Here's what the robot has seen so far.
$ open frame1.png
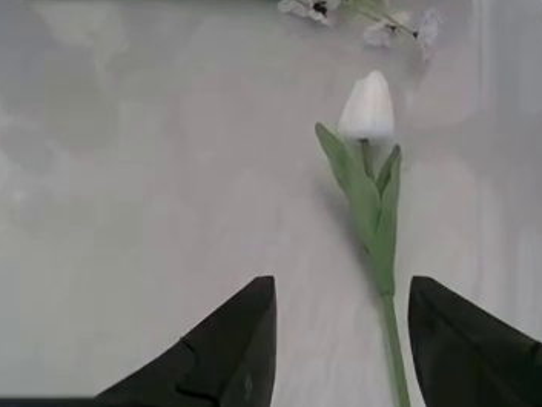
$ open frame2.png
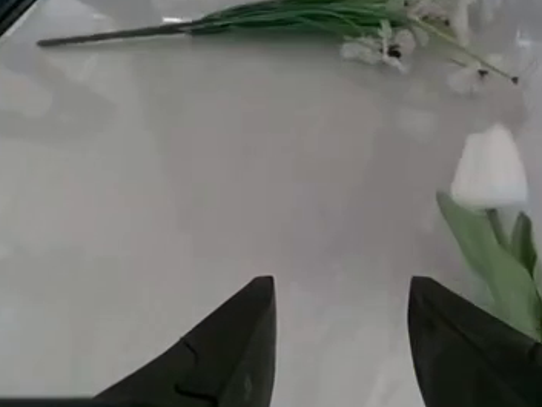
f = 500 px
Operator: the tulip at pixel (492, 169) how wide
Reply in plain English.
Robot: 30 mm, roughly.
